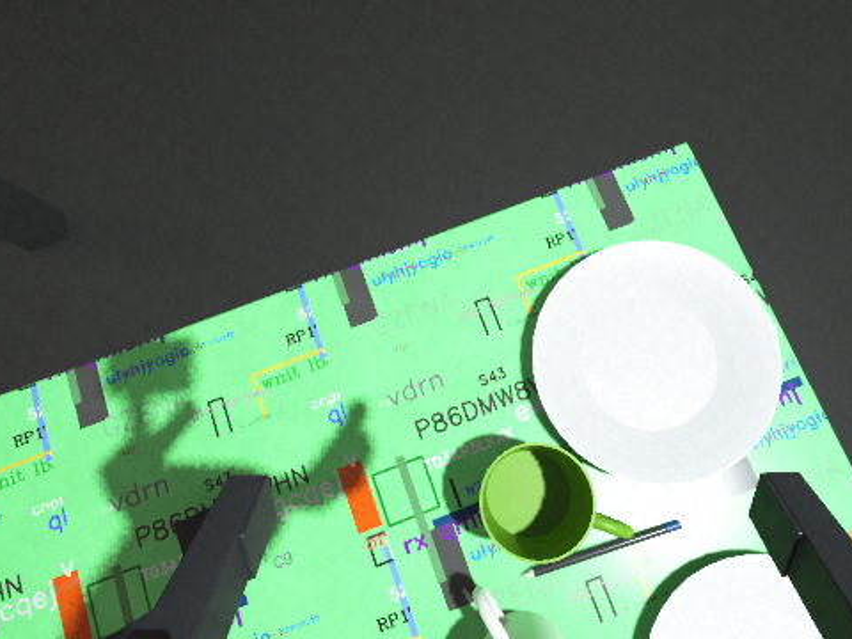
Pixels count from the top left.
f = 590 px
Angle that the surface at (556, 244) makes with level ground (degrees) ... 0
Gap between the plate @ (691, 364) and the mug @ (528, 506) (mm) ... 11
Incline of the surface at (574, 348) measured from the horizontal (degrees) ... 21
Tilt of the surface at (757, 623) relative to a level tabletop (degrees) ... 0
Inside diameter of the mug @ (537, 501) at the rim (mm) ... 77
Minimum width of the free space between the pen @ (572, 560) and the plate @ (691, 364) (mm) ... 34
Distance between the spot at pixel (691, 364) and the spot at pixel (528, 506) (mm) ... 183
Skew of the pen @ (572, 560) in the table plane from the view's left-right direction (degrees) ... 17
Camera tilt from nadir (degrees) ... 13
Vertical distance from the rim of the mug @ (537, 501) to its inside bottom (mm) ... 75
